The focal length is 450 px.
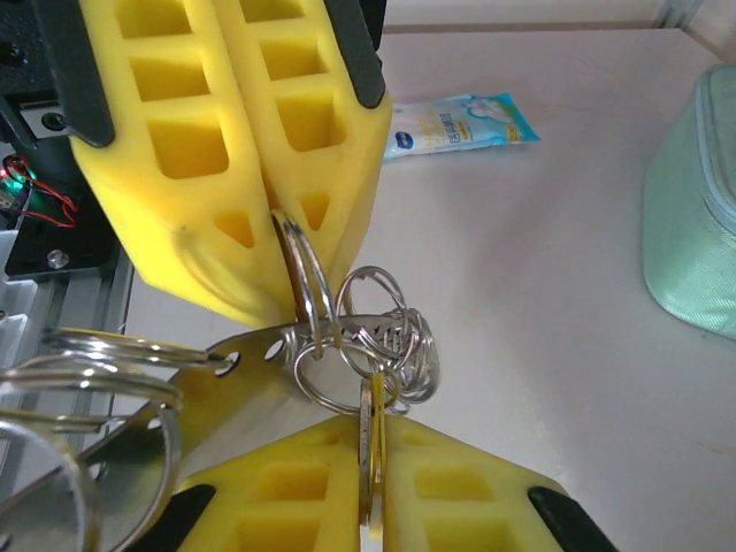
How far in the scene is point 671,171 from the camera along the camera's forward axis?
1.168 feet

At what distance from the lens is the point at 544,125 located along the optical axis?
472 millimetres

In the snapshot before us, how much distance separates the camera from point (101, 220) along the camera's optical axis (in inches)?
13.24

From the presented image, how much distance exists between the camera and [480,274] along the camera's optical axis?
1.117ft

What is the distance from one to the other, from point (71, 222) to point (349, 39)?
13.08 inches

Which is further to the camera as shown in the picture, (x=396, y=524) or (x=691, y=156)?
(x=691, y=156)

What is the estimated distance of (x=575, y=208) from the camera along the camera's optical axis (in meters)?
0.393

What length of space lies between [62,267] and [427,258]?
25.9 centimetres

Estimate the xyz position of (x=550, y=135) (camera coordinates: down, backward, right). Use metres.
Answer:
(-0.145, -0.462, 0.190)

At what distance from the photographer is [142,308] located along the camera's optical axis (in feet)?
0.998

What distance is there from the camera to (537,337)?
0.308 metres

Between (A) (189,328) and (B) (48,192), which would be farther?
(B) (48,192)

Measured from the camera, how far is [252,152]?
0.228ft

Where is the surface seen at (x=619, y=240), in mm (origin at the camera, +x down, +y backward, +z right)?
(-29, -371, 210)

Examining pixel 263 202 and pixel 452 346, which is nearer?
pixel 263 202

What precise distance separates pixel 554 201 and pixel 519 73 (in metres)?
0.232

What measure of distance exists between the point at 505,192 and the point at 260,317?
1.198ft
